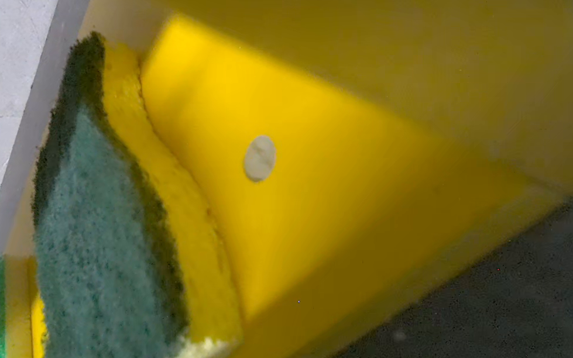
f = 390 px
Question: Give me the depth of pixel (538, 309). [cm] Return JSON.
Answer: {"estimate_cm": 6.6}

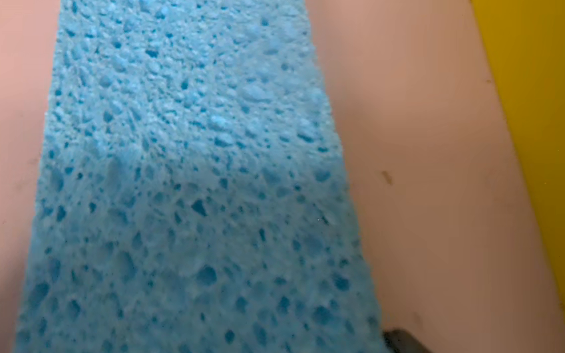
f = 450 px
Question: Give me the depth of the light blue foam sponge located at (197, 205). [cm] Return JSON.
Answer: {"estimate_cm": 9.7}

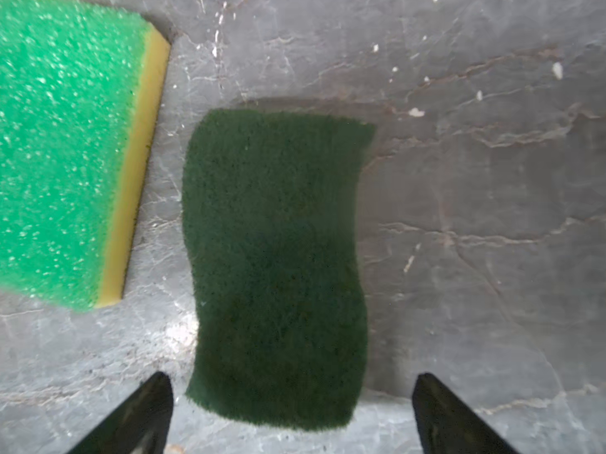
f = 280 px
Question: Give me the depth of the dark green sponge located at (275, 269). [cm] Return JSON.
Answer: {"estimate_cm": 10.4}

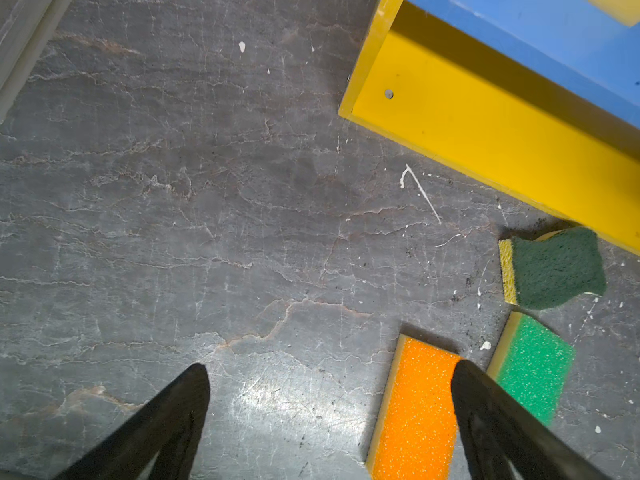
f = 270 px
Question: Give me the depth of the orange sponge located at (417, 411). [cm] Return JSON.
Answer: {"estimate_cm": 24.5}

